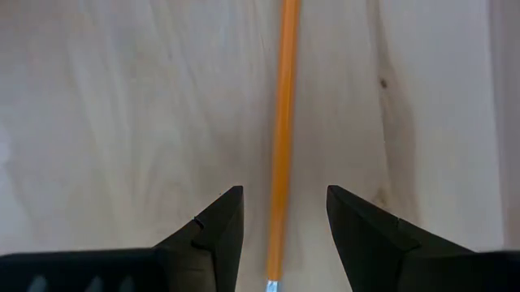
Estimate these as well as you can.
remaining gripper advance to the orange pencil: 28 millimeters
